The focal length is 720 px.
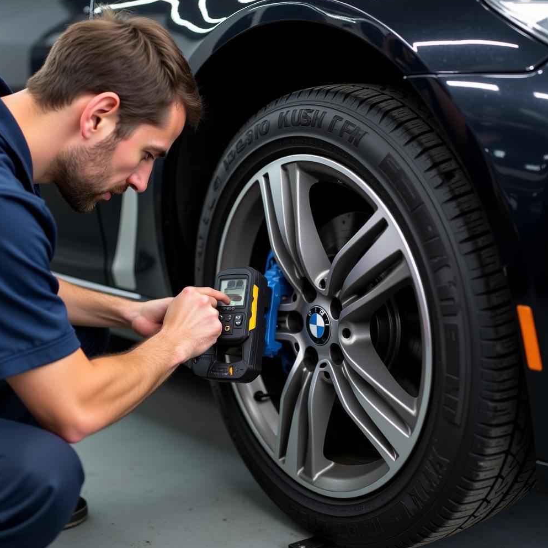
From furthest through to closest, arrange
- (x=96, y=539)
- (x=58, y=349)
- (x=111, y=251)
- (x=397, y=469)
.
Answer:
(x=111, y=251)
(x=96, y=539)
(x=397, y=469)
(x=58, y=349)

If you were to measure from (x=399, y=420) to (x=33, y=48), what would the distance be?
1.35 meters

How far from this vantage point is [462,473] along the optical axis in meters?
1.14

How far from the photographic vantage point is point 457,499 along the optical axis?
1.17m

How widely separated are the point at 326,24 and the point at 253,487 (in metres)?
1.06

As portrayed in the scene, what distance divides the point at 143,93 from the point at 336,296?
51 centimetres

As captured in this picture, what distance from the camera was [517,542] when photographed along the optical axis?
1437mm

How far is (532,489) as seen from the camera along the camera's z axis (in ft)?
4.54

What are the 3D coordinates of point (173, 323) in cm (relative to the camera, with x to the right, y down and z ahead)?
(-19, 9, 132)

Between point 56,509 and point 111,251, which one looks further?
point 111,251

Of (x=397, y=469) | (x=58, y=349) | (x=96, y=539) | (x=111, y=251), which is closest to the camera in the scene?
(x=58, y=349)

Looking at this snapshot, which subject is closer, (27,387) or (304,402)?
(27,387)

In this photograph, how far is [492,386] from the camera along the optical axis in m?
1.10

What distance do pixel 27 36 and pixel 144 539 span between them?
132cm

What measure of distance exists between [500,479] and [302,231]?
1.91 feet

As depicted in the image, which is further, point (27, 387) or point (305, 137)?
point (305, 137)

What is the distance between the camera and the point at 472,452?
113 centimetres

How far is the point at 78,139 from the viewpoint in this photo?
4.05 ft

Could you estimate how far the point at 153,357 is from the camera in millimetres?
1234

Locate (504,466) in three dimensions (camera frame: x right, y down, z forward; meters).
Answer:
(0.37, 0.31, 1.15)

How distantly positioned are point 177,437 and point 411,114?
3.91 feet

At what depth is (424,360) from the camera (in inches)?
46.7

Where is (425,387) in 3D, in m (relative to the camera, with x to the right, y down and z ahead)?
(0.25, 0.19, 1.19)
